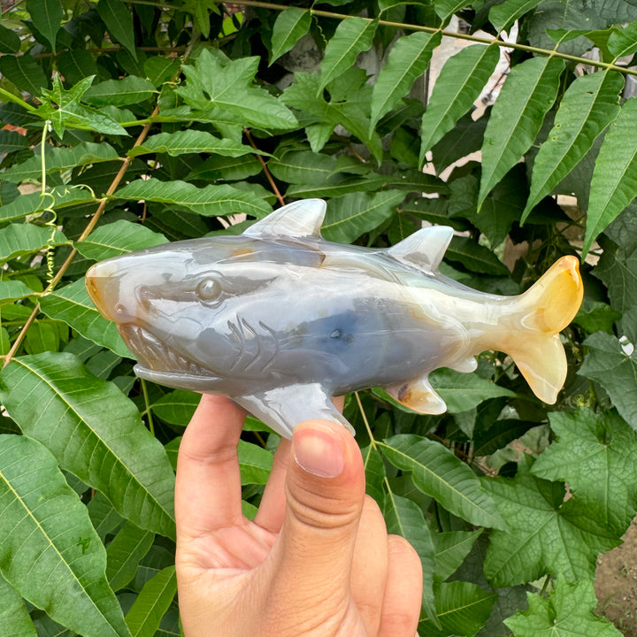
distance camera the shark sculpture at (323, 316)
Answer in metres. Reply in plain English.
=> About 0.294 meters.
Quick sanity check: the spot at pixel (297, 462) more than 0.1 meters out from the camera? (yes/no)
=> Yes.
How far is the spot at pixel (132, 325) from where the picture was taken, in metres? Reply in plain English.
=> About 0.298 meters.
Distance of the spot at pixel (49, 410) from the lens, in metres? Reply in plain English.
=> 0.339 meters.
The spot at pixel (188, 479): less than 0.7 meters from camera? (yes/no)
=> Yes.
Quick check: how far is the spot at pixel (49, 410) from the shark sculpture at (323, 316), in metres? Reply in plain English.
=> Approximately 0.111 meters.
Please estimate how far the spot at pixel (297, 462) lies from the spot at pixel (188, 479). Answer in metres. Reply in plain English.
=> Straight line: 0.096 meters.
